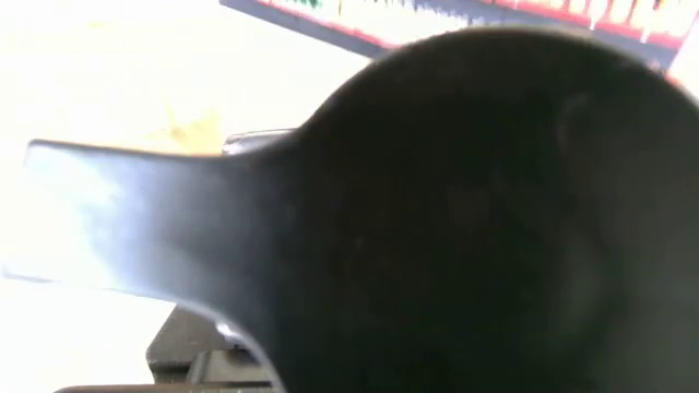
Q: What's the depth to point (x=164, y=139)? Use a full sentence.
A: The range from the camera to point (x=164, y=139) is 84.8 cm.
